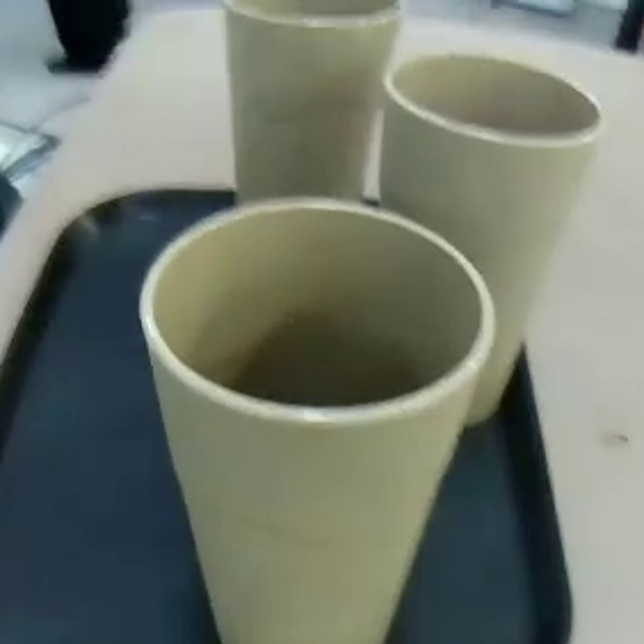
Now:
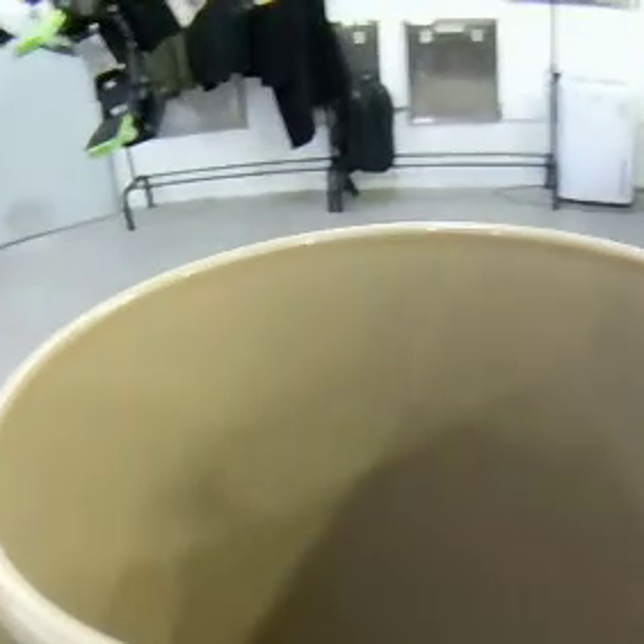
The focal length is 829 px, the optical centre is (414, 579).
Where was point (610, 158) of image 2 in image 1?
out of view
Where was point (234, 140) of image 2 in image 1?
out of view
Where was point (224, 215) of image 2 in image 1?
out of view
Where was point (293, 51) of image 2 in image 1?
out of view
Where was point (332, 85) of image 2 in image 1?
out of view
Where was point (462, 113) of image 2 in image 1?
out of view
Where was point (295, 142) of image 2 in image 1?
out of view
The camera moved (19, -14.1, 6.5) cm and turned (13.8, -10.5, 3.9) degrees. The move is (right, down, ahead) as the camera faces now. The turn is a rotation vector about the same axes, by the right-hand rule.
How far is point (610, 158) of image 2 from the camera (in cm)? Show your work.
Match in image 1: out of view, so can't triangulate
Depth ≈ 334.1 cm
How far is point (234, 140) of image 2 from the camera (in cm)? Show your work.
Match in image 1: out of view, so can't triangulate
Depth ≈ 346.1 cm
